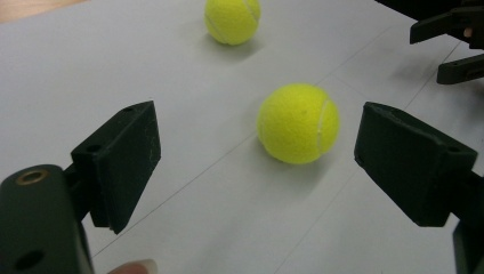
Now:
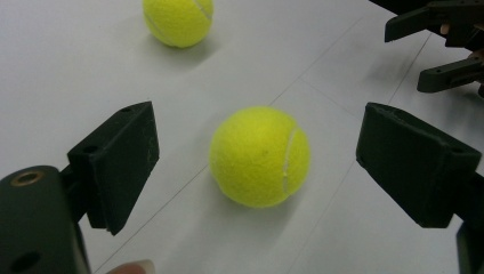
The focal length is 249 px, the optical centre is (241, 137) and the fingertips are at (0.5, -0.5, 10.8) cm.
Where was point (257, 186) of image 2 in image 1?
[297, 139]
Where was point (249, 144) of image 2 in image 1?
[292, 106]
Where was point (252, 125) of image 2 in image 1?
[295, 93]
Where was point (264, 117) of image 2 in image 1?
[304, 88]
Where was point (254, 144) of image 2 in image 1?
[295, 106]
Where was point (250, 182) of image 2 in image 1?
[291, 135]
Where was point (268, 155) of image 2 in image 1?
[307, 114]
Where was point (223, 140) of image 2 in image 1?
[271, 105]
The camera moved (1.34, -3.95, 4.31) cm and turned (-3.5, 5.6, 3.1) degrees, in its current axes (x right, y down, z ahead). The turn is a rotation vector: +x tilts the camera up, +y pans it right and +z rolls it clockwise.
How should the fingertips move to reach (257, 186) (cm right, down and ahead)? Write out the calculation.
In image 1: (297, 139)
Lens distortion: small
Without the rotation = (297, 139) rotated by (3.5, -5.6, -3.1) degrees = (272, 122)
Disparity in y = 122 − 186 = -64 px
Pixels from centre = 122 − 137 = -15 px
Depth = (focal length × move down − pixels from centre × move ahead) ÷ disparity = (249 × (-3.95) − (-15) × 4.31) ÷ (-64) = (-983.55 − (-64.65)) ÷ (-64) = -918.9 ÷ (-64) = 14.4 cm
Right of the camera = (x − centre x) × depth ÷ focal length = (257 − 241) × 14.4 ÷ 249 = 0.9 cm
Down from the camera = (y − centre y) × depth ÷ focal length = (186 − 137) × 14.4 ÷ 249 = 2.8 cm
Offset = (right, down, depth) − fingertips = (0.9, 2.8, 14.4) − (0.5, -0.5, 10.8) = (0.4, 3.3, 3.6) cm
Between the fingers? no
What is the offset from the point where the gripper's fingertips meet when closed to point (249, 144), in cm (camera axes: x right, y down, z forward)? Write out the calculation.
In image 1: (292, 106)
Lens distortion: small
Without the rotation = (292, 106) rotated by (3.5, -5.6, -3.1) degrees = (265, 89)
Disparity in y = 89 − 144 = -55 px
Pixels from centre = 89 − 137 = -48 px
Depth = (focal length × move down − pixels from centre × move ahead) ÷ disparity = (249 × (-3.95) − (-48) × 4.31) ÷ (-55) = (-983.55 − (-206.88)) ÷ (-55) = -776.67 ÷ (-55) = 14.1 cm
Right of the camera = (x − centre x) × depth ÷ focal length = (249 − 241) × 14.1 ÷ 249 = 0.5 cm
Down from the camera = (y − centre y) × depth ÷ focal length = (144 − 137) × 14.1 ÷ 249 = 0.4 cm
Offset = (right, down, depth) − fingertips = (0.5, 0.4, 14.1) − (0.5, -0.5, 10.8) = (0.0, 0.9, 3.3) cm
Between the fingers? no
